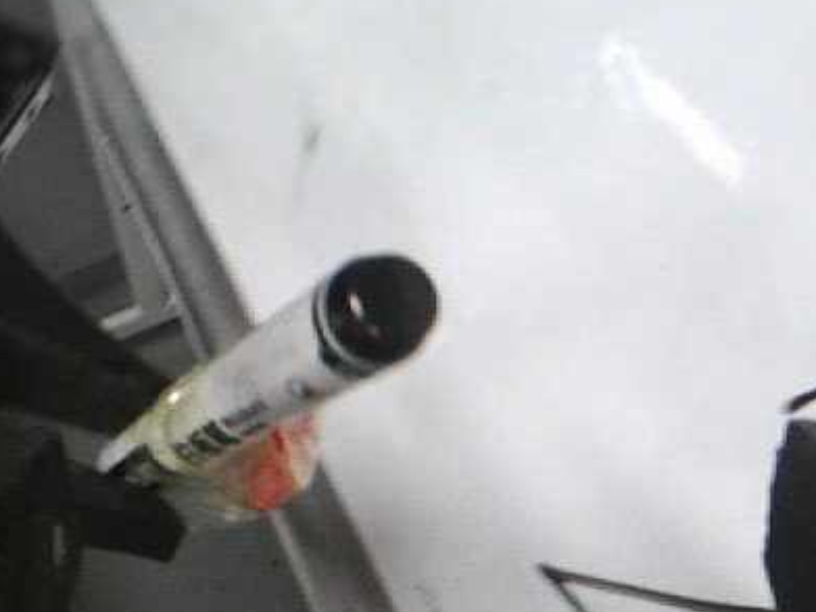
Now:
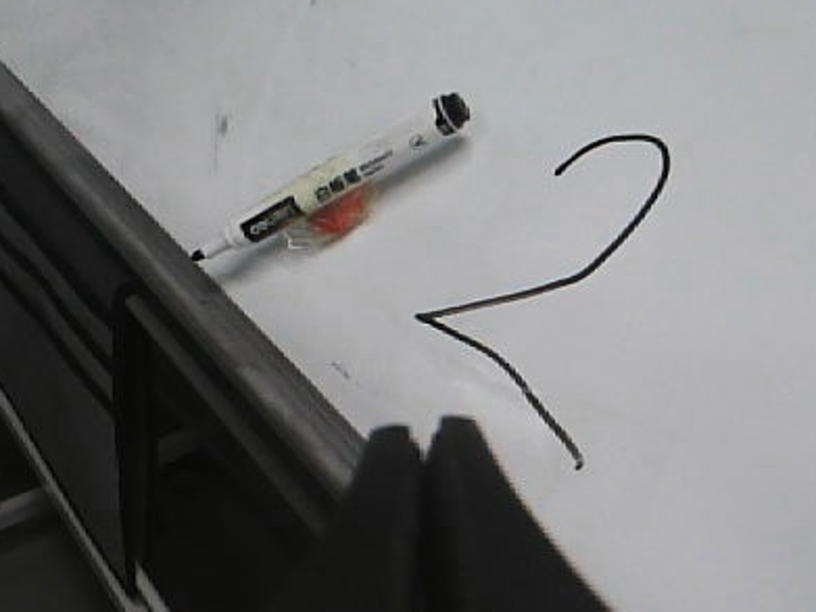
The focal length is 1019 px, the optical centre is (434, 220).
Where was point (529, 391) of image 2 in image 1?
out of view
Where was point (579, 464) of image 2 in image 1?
out of view
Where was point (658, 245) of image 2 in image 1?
out of view
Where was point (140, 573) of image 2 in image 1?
hidden
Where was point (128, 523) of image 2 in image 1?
hidden
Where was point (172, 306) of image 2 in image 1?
hidden
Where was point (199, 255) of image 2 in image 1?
hidden
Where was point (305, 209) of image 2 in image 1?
hidden
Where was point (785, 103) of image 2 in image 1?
out of view
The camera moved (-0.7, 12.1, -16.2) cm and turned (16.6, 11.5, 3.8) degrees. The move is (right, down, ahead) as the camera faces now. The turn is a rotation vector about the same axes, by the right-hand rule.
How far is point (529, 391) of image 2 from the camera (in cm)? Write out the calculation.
In image 1: out of view, so can't triangulate
Depth ~ 35.1 cm
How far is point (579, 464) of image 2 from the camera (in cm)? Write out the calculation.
In image 1: out of view, so can't triangulate
Depth ~ 33.3 cm
